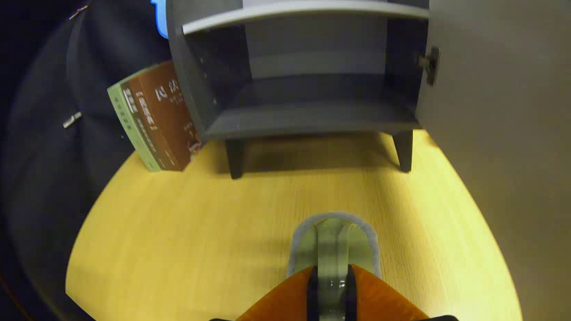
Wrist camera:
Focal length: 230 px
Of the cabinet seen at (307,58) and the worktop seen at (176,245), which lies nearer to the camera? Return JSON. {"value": "worktop"}
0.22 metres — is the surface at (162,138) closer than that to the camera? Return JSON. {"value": false}
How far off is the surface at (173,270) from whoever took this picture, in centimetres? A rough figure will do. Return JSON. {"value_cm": 32}
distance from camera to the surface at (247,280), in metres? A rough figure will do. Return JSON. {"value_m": 0.29}
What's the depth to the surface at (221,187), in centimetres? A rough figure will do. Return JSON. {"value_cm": 45}
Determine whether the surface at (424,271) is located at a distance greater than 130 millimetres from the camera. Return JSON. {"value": true}
